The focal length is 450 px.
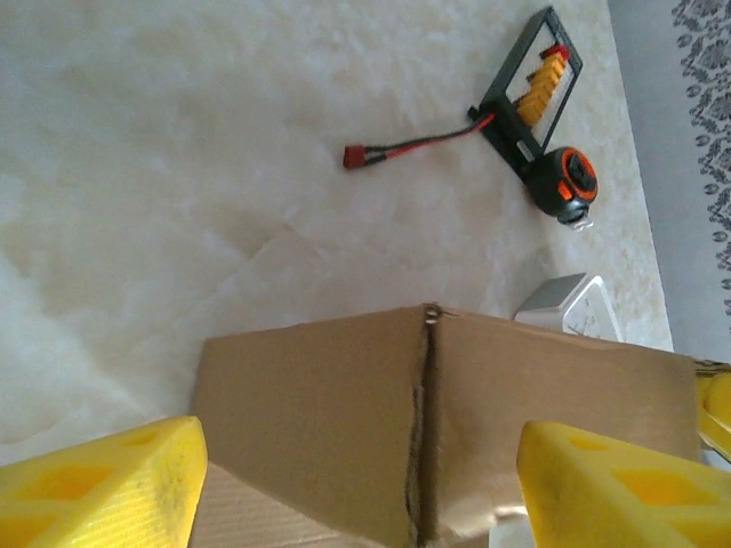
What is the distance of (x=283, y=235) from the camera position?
0.246m

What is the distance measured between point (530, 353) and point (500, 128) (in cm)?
28.5

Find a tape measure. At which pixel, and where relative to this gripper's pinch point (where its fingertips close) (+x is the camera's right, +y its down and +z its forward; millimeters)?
(568, 183), offset (165, -109, 258)

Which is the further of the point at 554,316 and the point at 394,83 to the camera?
the point at 554,316

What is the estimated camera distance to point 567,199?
0.354 m

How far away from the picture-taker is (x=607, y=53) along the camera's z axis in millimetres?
501

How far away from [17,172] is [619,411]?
9.32 inches

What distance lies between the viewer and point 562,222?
0.379 m

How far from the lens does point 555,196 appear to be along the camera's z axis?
1.173ft

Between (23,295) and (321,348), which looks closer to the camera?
(321,348)

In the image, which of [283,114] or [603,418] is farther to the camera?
[283,114]

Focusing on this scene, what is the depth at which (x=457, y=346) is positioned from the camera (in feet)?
0.330

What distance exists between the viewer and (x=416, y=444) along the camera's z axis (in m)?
0.094

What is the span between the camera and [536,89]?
36.7 cm

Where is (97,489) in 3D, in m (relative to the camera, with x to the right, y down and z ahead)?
(-0.037, 0.030, 0.064)

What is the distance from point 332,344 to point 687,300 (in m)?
0.632

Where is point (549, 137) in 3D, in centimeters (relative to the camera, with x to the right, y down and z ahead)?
(16.4, -11.9, 38.0)

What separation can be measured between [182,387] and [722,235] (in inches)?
24.71
